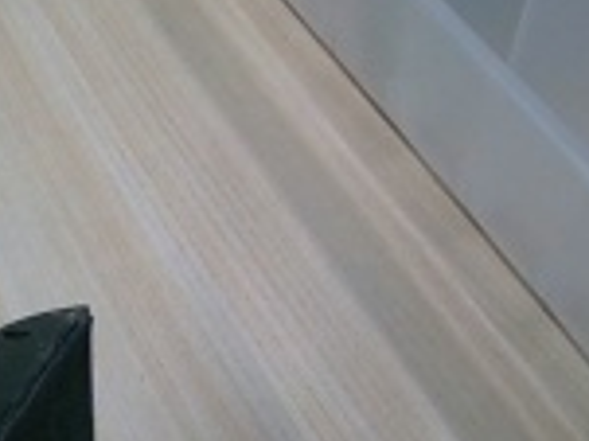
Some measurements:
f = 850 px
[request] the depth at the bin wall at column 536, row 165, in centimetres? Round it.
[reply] 14
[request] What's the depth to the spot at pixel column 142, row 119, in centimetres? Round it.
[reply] 20
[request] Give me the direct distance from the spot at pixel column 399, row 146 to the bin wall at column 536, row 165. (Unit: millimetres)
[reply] 58
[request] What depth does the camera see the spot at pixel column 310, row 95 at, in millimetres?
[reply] 202
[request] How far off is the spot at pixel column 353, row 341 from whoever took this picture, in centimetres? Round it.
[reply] 16
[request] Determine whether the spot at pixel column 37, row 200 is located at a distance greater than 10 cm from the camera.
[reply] yep
